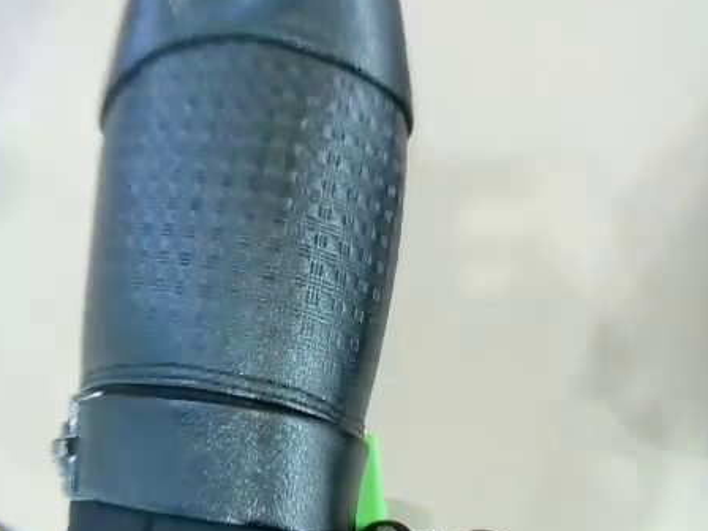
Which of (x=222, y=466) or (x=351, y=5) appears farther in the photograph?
(x=351, y=5)

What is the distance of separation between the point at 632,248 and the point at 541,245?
4.6cm

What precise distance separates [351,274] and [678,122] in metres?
0.215

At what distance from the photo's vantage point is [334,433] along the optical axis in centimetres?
9.8

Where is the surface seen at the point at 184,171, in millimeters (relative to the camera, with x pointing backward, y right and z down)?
(-101, -31, -17)

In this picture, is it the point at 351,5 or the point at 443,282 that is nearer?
the point at 351,5

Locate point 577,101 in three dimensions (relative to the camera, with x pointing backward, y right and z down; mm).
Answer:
(-239, 100, -74)

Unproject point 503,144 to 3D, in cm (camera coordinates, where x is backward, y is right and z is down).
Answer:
(-24.2, 6.5, -5.3)

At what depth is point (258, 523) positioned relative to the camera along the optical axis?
0.286 feet

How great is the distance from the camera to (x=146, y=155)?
0.339 ft

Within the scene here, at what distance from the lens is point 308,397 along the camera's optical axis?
0.318 feet

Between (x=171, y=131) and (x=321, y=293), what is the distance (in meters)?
0.042

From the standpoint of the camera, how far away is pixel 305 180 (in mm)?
104

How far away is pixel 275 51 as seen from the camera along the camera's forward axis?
0.343 ft

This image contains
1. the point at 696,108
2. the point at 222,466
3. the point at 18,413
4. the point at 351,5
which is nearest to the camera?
the point at 222,466

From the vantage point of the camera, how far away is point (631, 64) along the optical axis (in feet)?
0.772

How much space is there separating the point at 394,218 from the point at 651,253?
184mm

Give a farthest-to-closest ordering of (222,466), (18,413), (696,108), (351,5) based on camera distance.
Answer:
(18,413) > (696,108) > (351,5) > (222,466)

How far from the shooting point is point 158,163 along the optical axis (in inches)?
4.02

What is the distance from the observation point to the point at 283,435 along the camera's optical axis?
9.2 centimetres

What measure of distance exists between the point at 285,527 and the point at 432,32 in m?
0.213

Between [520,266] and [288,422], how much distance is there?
179 millimetres

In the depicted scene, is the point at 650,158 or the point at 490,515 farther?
the point at 490,515
